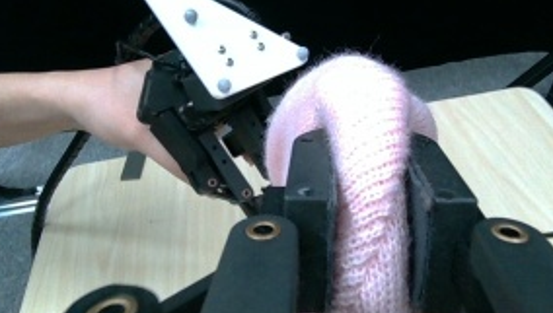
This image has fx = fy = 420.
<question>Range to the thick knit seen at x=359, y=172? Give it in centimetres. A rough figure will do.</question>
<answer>9 centimetres</answer>
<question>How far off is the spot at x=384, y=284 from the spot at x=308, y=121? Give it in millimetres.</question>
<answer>45 millimetres</answer>
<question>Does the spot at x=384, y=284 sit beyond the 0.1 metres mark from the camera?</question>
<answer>no</answer>
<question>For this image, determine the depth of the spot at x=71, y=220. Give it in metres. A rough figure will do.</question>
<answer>0.46 metres</answer>
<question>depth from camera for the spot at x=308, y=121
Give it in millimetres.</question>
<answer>107 millimetres</answer>
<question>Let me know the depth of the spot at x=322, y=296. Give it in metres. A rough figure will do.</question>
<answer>0.08 metres</answer>
